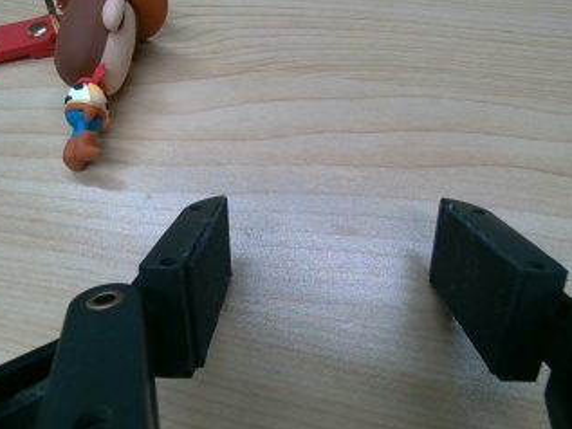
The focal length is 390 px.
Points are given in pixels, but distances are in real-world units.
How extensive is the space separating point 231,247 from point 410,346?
0.181 ft

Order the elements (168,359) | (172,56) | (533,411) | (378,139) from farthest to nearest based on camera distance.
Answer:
(172,56) > (378,139) > (533,411) > (168,359)

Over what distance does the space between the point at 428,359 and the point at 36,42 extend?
0.17 meters

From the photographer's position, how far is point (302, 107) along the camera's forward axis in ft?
0.46

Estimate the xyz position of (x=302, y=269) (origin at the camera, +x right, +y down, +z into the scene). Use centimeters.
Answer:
(0.5, 1.5, 11.0)

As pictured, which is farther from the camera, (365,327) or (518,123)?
(518,123)

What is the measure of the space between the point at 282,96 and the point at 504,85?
0.08 metres

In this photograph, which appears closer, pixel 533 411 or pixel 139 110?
pixel 533 411

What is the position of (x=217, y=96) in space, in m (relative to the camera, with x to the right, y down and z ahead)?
(-0.025, -0.043, 0.142)

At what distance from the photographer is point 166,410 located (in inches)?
3.69

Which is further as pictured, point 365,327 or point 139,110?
point 139,110

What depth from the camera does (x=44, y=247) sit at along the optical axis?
11.5cm

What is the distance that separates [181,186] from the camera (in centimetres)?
12.4

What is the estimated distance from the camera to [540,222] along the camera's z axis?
0.375 feet

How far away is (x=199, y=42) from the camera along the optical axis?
157 mm

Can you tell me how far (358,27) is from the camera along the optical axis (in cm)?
16.0

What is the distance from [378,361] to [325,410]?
17 mm

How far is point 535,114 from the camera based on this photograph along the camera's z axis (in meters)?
0.14

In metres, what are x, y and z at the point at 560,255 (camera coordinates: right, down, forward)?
(0.079, 0.012, 0.109)

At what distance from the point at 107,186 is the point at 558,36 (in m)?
0.18

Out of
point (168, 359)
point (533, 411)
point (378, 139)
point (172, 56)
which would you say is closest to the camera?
point (168, 359)

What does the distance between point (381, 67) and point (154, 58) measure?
0.288 feet

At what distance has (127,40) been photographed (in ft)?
0.42
